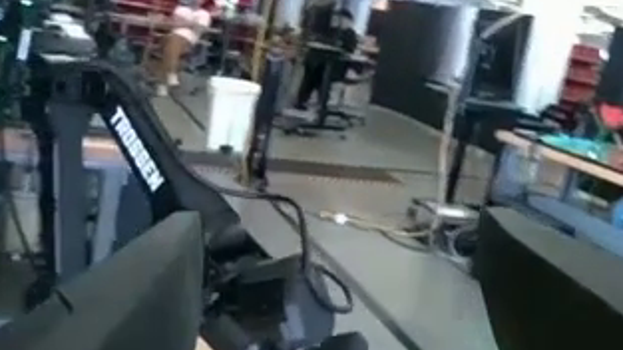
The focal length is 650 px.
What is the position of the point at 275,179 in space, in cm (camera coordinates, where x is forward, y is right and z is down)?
(494.2, -28.5, 3.0)

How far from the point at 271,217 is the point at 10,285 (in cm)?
196.7

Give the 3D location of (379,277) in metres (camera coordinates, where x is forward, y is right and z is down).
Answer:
(3.580, 0.358, 0.549)

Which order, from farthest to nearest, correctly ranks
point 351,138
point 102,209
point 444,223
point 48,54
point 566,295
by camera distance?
1. point 351,138
2. point 444,223
3. point 102,209
4. point 48,54
5. point 566,295

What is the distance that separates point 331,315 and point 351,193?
4.42 meters

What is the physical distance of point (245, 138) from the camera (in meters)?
5.02

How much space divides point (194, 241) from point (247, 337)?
507mm

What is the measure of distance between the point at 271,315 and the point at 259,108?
444.2 centimetres

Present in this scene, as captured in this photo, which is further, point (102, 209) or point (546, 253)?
point (102, 209)

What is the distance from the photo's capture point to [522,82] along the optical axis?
13.923 ft

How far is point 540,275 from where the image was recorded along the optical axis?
0.09 meters

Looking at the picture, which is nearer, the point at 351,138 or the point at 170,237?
the point at 170,237

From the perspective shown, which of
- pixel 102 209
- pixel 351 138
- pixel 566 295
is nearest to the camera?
pixel 566 295

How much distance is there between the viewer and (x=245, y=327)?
1.895 feet

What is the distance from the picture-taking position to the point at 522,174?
3.93 m

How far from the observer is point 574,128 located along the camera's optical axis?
3.96m

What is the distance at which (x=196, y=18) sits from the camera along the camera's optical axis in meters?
5.11

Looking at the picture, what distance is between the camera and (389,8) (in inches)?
225.25

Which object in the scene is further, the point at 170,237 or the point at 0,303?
the point at 0,303

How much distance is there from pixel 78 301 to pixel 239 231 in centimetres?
52.2

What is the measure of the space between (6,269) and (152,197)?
2.21m

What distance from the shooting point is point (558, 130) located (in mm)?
4002

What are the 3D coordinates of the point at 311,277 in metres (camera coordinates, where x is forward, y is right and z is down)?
(0.556, -0.001, 0.086)
